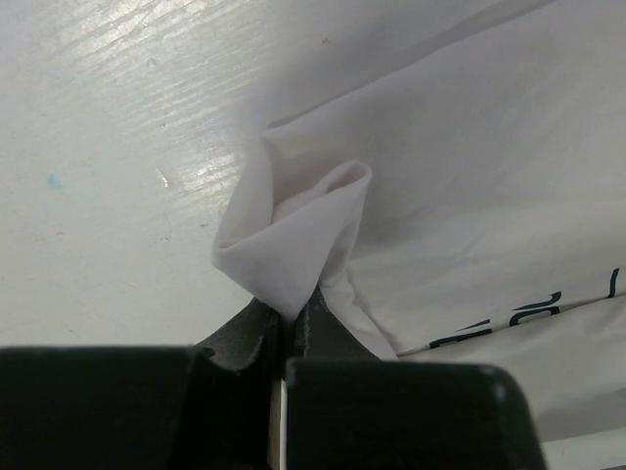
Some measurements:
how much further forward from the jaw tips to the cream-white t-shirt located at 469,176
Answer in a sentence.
In the pointing direction, the distance still to close between the jaws and the cream-white t-shirt located at 469,176 is 2.0 centimeters.
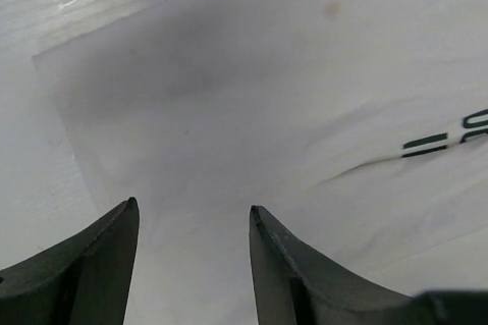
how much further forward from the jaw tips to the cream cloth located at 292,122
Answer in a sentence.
In the pointing direction, the distance still to close between the jaws and the cream cloth located at 292,122 is 8.4 centimeters.
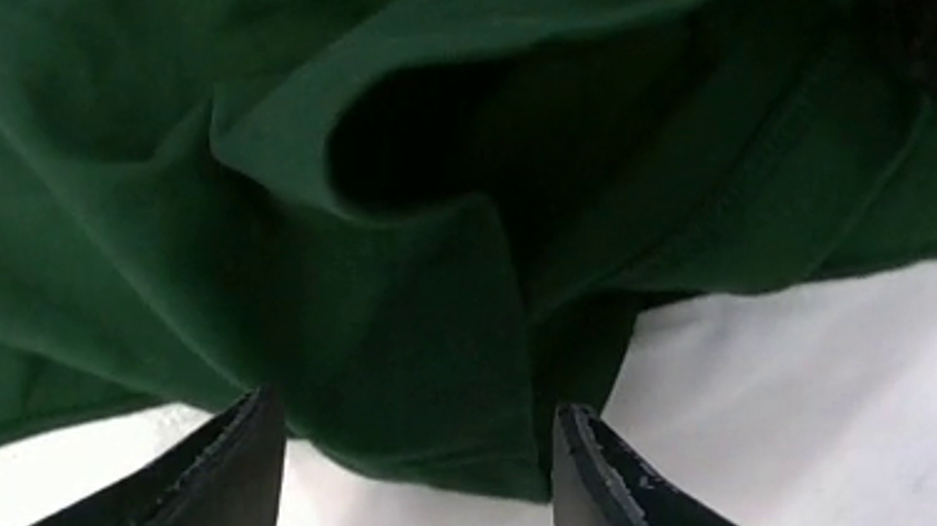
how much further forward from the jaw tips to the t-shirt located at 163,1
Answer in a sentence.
In the pointing direction, the distance still to close between the jaws and the t-shirt located at 163,1 is 8.2 centimeters.
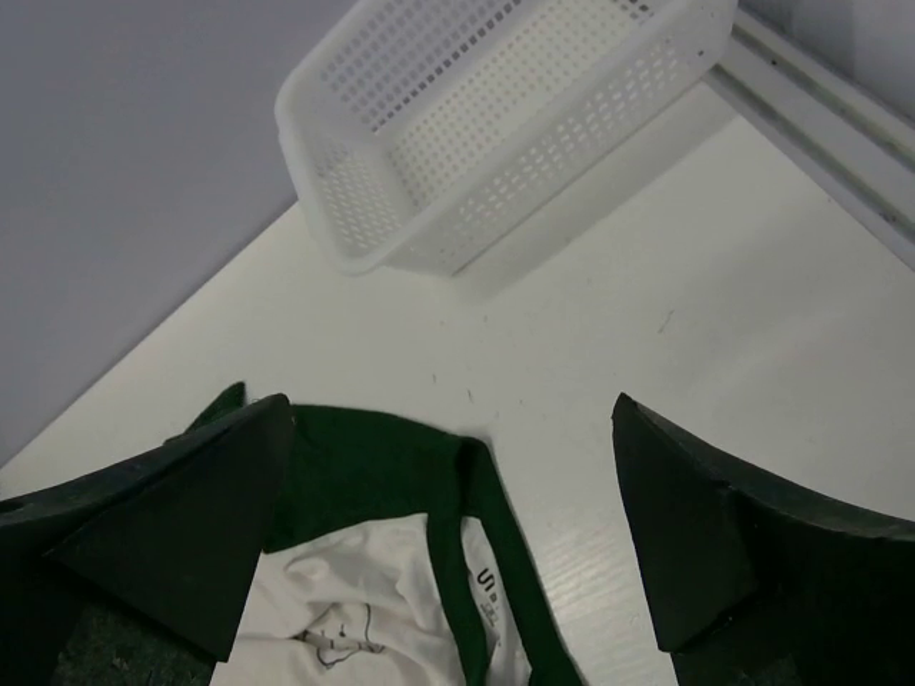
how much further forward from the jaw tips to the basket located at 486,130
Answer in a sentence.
In the pointing direction, the distance still to close between the jaws and the basket located at 486,130 is 39.2 centimeters.
